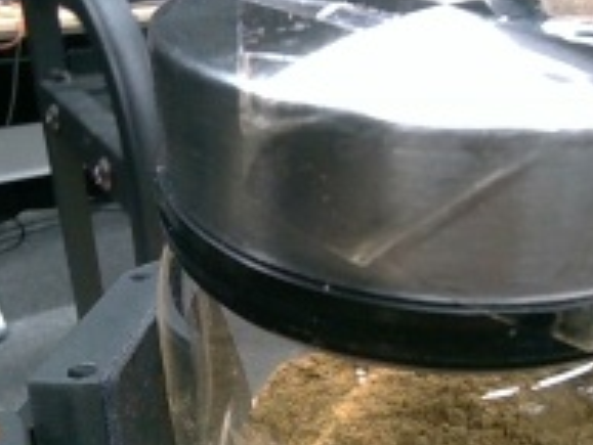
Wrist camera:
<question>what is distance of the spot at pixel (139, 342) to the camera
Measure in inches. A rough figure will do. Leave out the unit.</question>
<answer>3</answer>
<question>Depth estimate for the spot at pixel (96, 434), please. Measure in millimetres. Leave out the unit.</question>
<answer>72</answer>
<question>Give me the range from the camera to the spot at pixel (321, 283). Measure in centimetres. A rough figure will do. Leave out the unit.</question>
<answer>6</answer>
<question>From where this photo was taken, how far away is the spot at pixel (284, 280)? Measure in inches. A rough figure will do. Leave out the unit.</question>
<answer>2</answer>
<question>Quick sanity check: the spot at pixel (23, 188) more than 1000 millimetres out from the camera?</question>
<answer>Yes.</answer>
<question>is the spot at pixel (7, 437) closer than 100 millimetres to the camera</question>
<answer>Yes.</answer>
